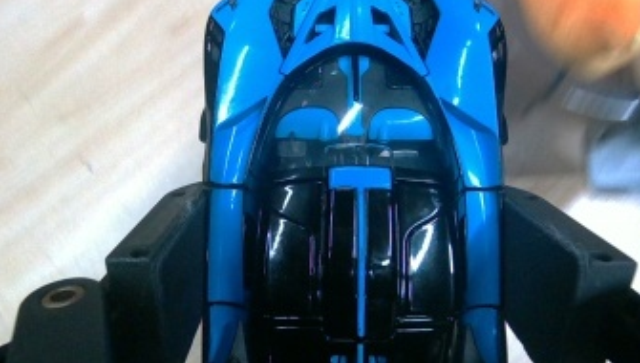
1. Estimate the camera's range to the table at pixel <48, 111>.
26.0cm
2. Report the depth value at the blue toy car at pixel <354, 159>.
8.5cm
3. Depth of the point at <174, 117> from the viewer?
25.6cm
